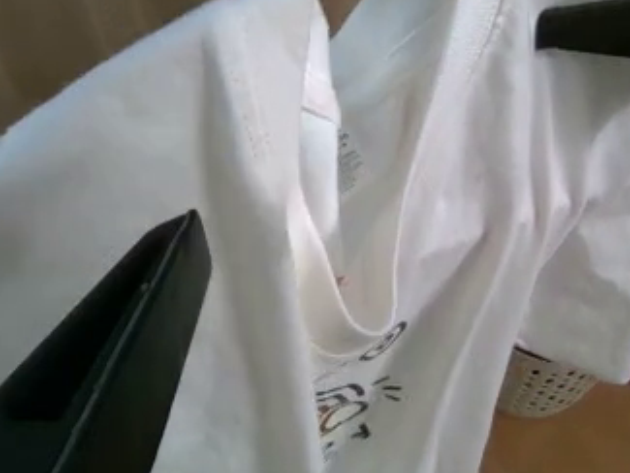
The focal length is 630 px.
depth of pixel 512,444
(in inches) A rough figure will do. 54 in.
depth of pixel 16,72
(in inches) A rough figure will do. 28 in.
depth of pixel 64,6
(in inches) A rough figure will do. 27 in.
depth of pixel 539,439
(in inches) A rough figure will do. 54 in.
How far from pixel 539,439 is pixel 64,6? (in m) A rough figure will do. 1.25 m or so.
